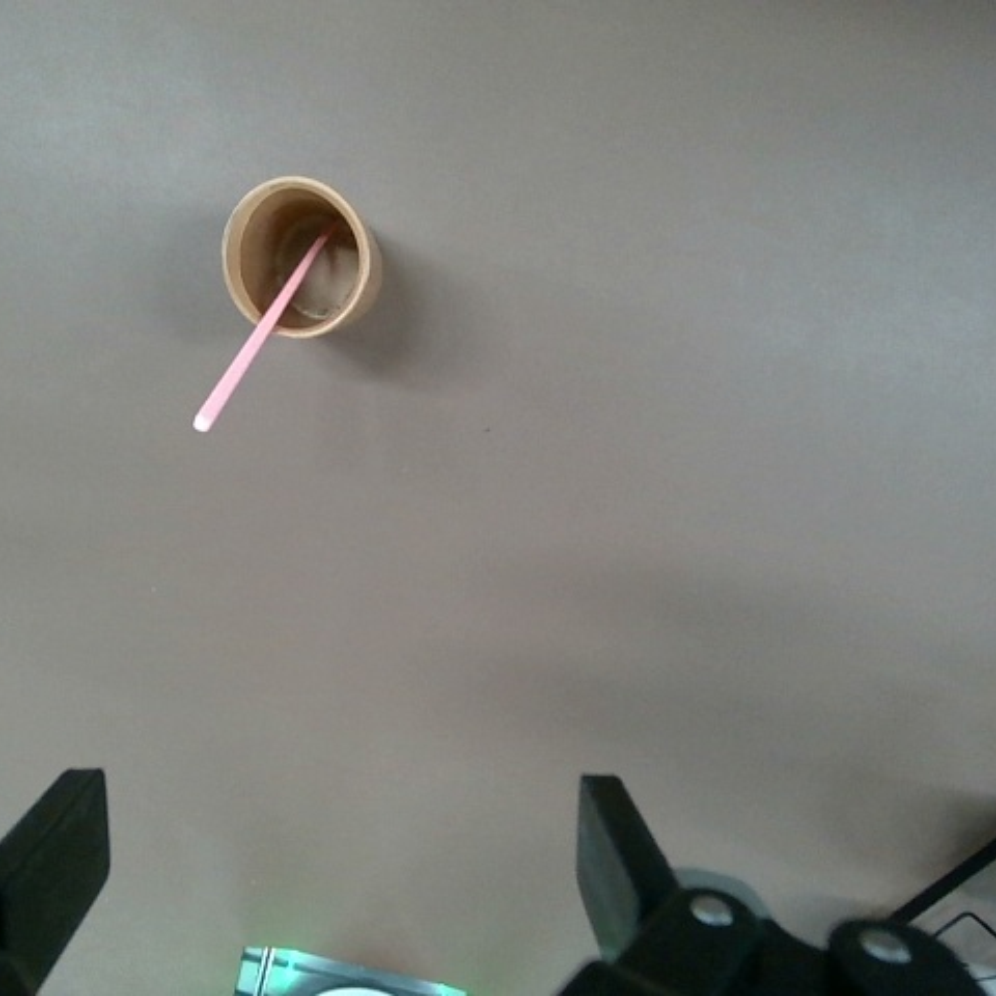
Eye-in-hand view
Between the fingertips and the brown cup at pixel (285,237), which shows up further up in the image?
The brown cup at pixel (285,237)

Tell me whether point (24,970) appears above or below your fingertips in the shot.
Below

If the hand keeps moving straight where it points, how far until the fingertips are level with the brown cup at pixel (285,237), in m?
0.393 m

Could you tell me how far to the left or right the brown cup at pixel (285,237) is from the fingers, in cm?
Left 6.4 cm

